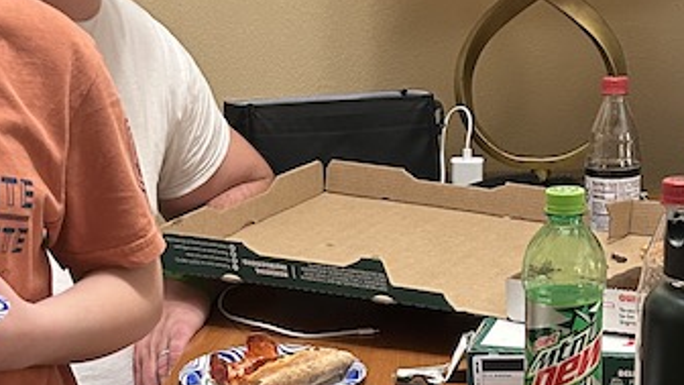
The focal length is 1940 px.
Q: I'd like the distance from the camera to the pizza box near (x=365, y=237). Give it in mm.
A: 2124 millimetres
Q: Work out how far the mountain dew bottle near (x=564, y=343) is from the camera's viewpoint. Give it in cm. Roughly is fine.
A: 148 centimetres
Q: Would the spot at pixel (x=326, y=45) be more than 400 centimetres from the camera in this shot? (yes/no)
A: no
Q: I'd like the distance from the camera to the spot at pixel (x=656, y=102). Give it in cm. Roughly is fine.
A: 303 centimetres
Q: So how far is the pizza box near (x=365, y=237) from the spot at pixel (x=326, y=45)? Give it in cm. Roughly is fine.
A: 95 centimetres
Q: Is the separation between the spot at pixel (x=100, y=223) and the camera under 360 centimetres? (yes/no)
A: yes
